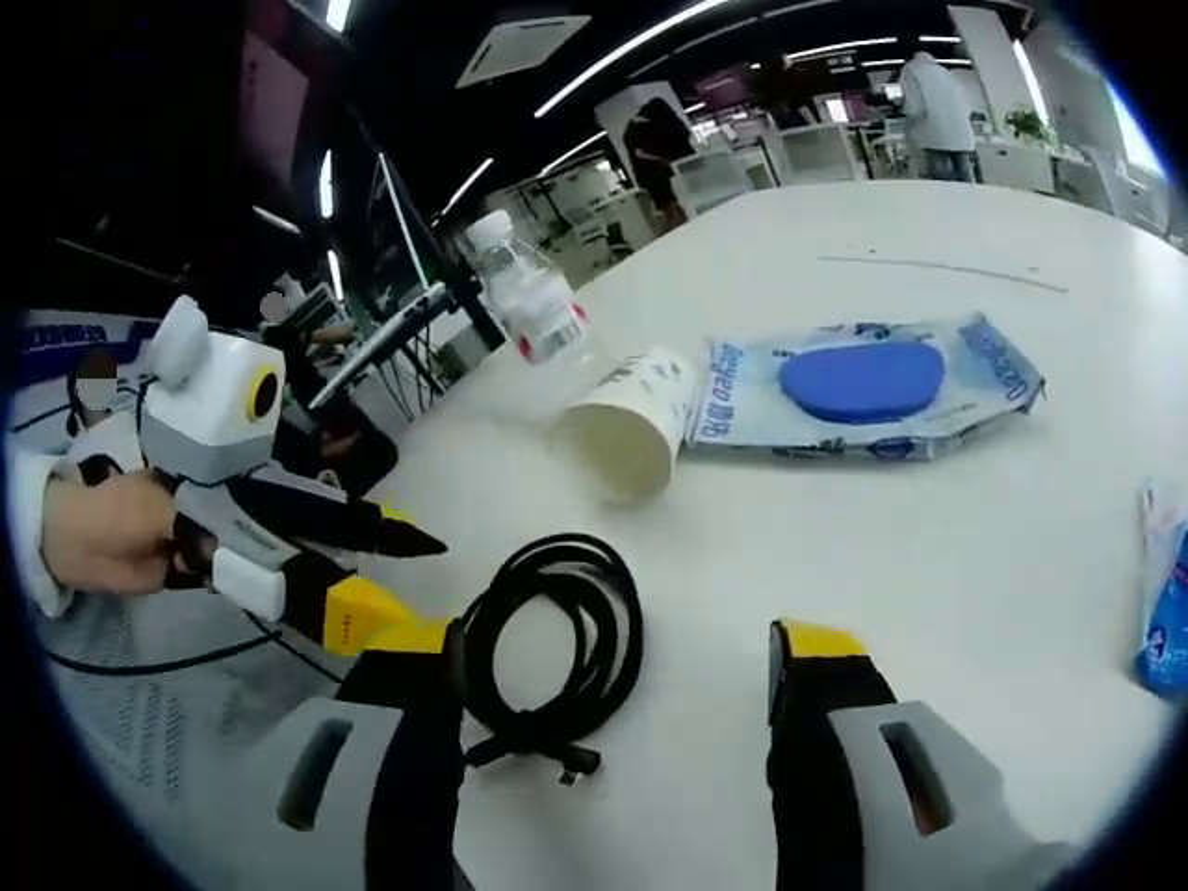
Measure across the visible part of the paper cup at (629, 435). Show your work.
Actual span ≈ 8.1 cm
Edge pixels: (587, 471), (695, 382)
Span in pixels = √((695 − 587)² + (471 − 382)²) = 140 px
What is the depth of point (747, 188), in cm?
219.4
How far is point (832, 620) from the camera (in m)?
0.124
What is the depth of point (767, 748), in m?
0.100
